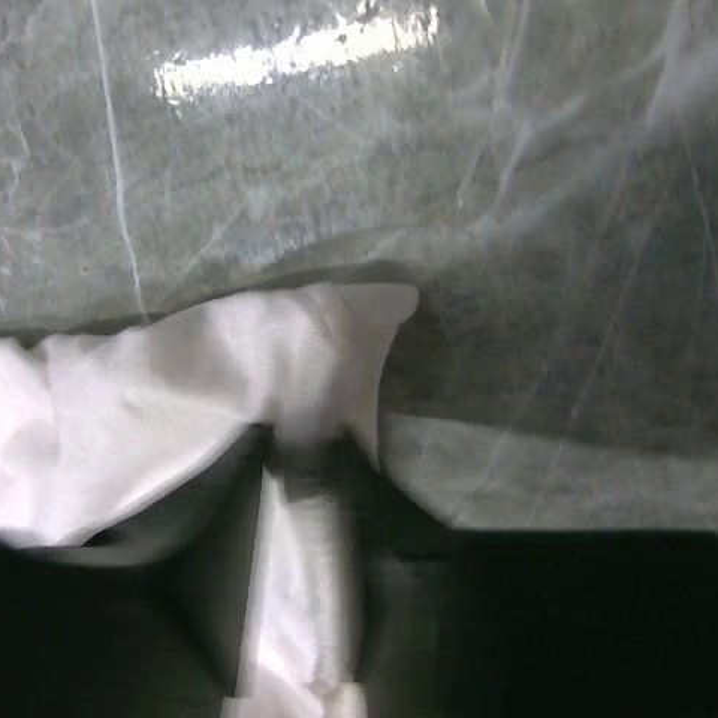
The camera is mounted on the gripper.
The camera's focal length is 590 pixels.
- Quick one: fingertip distance to the cloth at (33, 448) in cm?
- 12.7 cm
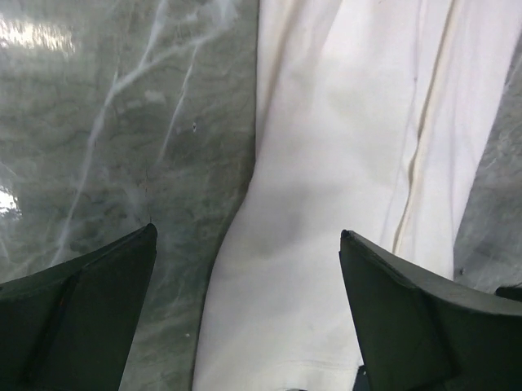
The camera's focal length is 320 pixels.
- Quick one: fingertip distance to the fabric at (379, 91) in cm?
- 13.0 cm
